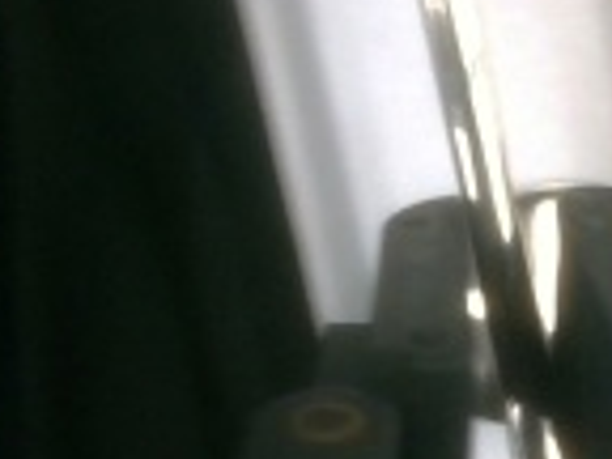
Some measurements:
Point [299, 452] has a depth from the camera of 6 cm.
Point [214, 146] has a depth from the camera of 23 cm.
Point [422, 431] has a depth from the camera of 7 cm.
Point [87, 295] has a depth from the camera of 23 cm.
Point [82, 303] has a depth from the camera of 23 cm.
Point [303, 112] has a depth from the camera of 17 cm.
